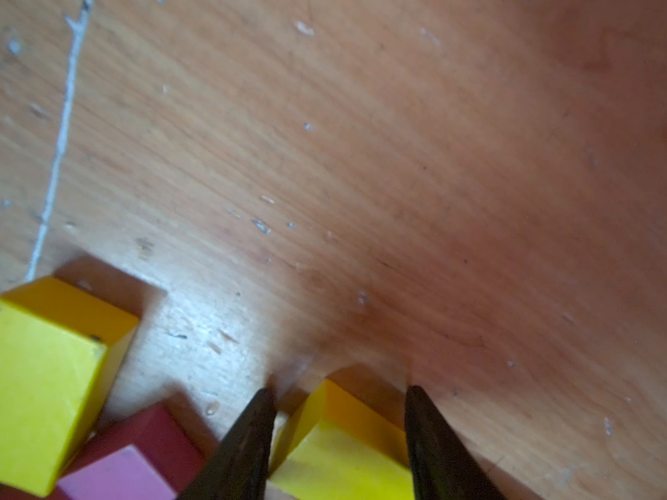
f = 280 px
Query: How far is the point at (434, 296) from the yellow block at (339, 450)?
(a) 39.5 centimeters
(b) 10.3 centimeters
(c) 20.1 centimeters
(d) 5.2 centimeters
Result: d
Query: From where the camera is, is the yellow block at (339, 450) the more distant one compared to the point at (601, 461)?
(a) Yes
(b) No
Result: b
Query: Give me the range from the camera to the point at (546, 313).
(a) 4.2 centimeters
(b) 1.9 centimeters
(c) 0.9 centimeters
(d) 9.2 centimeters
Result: d
